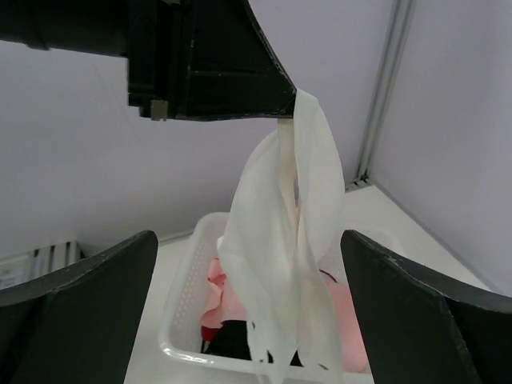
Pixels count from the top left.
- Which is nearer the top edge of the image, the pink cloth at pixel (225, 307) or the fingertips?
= the fingertips
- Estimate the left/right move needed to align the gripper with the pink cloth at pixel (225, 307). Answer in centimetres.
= left by 4
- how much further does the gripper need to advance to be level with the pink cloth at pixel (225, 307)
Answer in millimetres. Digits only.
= 98
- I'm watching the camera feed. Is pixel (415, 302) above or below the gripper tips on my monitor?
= below
